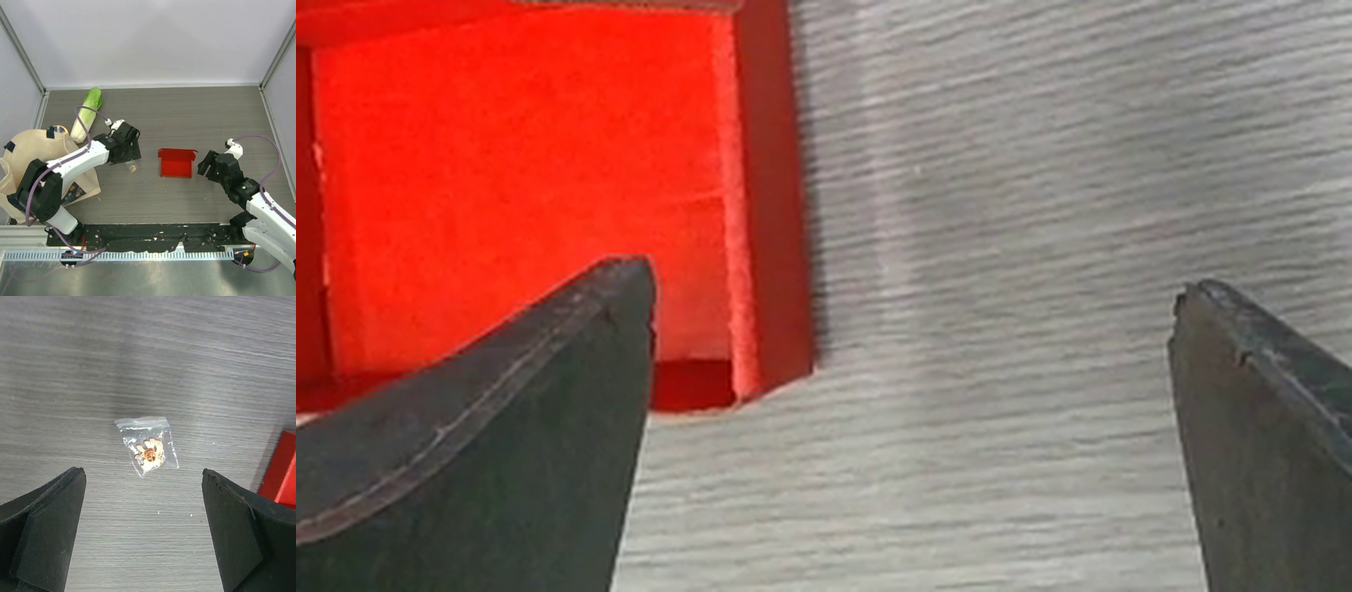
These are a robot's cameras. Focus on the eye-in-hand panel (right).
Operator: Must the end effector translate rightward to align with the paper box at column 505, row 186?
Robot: No
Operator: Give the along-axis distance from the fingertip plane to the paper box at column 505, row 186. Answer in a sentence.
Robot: Depth-wise, along the approach, the paper box at column 505, row 186 lies in front of the fingers by 7.9 centimeters.
